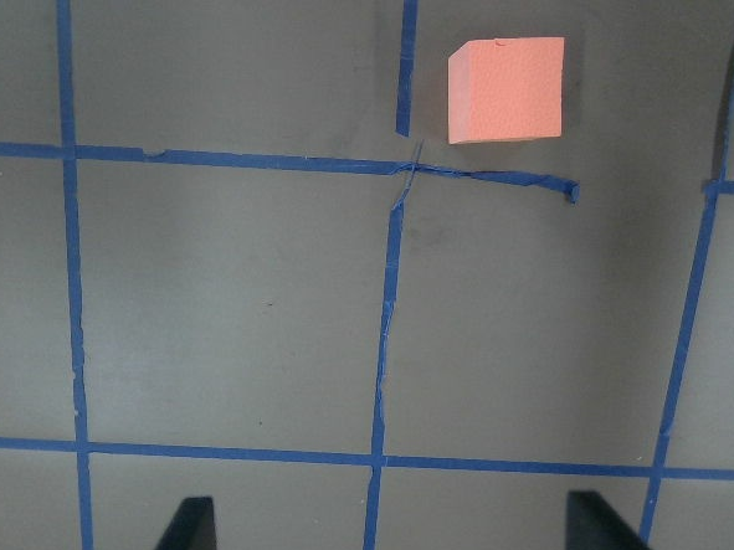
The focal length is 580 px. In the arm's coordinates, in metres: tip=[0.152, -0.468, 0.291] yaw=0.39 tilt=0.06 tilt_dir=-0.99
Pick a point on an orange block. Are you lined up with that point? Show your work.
Orange block: at (506, 81)
Going straight down, the gripper lands at: (357, 311)
Offset right in the picture: about 0.092 m
Offset up in the picture: about 0.156 m
Picture right, in the arm's axes = (cos(yaw), sin(yaw)) = (cos(0.39), sin(0.39)) = (0.925, 0.380)
Picture up, in the arm's axes = (-sin(yaw), cos(yaw)) = (-0.380, 0.925)
Move = offset right * picture right + offset up * picture up = 0.092 * (0.925, 0.380) + 0.156 * (-0.380, 0.925) = (0.026, 0.179) m
New position = tip + move = (0.152, -0.468) + (0.026, 0.179) = (0.178, -0.289) m
Length of the move = sqrt(0.026^2 + 0.179^2) = 0.181 m
Lined up (within 0.02 m)? 0.181 >= 0.02, so no
